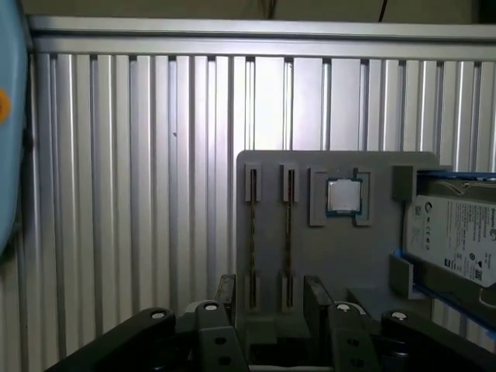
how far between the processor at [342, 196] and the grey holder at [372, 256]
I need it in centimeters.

7.4cm

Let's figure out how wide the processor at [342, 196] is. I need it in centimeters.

Approximately 3.4cm.

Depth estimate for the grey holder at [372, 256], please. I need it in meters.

Its depth is about 0.316m.

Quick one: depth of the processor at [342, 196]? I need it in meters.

Depth: 0.301m.

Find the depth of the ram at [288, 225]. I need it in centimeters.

The ram at [288, 225] sits about 31.0cm away.

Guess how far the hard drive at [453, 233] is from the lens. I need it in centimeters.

The camera is 24.0cm from the hard drive at [453, 233].

